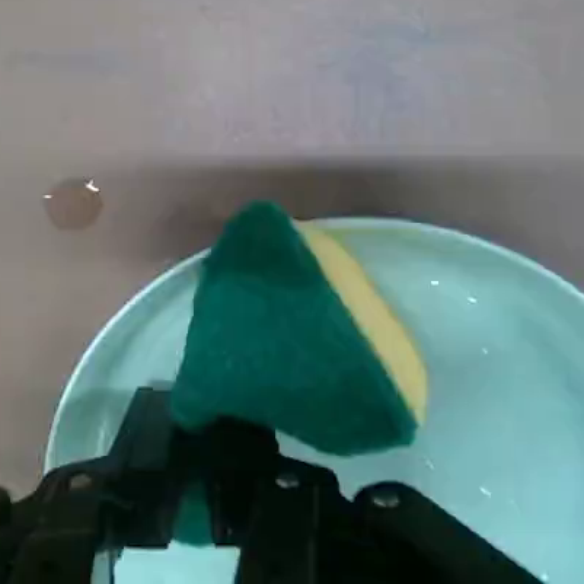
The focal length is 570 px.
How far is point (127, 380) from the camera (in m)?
0.17
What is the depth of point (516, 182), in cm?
15.4
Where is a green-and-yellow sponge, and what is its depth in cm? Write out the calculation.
Location: (286, 337)
Edge pixels: (293, 438), (330, 234)
Apparent size = sqrt((330 - 293)^2 + (438 - 234)^2) = 207 px
True size: about 5.1 cm
Depth = focal length * true size / apparent size = 570 * 5.1 / 207 = 14.0 cm
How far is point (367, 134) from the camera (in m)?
0.16
